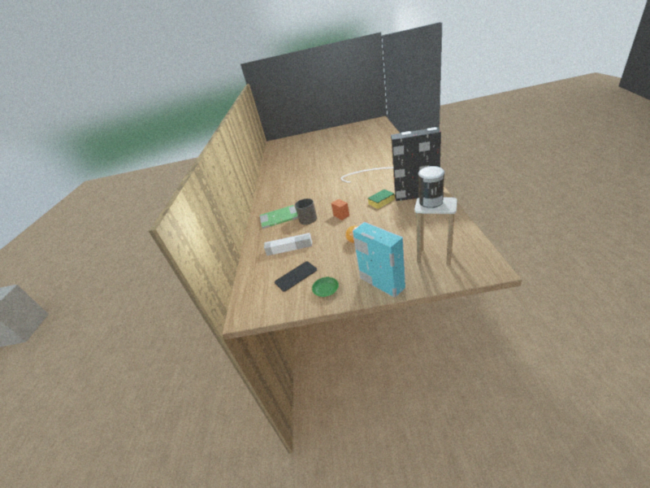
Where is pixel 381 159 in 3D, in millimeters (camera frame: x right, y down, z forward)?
(332, -495, 1880)

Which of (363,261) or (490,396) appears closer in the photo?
(363,261)

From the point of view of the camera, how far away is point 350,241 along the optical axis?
1275 millimetres

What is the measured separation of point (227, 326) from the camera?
106.4 cm

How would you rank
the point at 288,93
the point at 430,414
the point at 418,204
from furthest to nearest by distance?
1. the point at 288,93
2. the point at 430,414
3. the point at 418,204

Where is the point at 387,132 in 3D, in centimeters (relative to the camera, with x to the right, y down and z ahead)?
(43.2, -77.7, 222.3)

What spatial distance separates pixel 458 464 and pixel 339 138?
200.7cm

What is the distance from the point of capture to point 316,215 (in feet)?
4.866

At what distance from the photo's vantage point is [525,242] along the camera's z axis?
245.4 centimetres

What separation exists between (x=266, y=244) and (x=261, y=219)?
0.275m

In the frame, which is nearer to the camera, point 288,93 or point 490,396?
point 490,396

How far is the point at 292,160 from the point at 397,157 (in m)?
0.951

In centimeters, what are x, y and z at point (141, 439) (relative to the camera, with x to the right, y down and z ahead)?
(-102.5, 109.3, 178.9)

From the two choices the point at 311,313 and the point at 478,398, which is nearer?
the point at 311,313

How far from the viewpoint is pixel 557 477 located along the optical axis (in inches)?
52.44

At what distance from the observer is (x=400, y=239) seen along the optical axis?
927 mm

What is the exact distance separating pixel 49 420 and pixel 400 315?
2315mm

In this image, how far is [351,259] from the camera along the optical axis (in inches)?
48.03

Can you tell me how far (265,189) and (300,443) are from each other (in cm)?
136.1

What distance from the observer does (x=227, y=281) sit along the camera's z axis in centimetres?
117.0

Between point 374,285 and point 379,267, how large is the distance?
0.107 m

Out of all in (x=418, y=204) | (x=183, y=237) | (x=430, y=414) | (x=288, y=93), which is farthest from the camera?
(x=288, y=93)

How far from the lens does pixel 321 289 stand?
111.6 centimetres
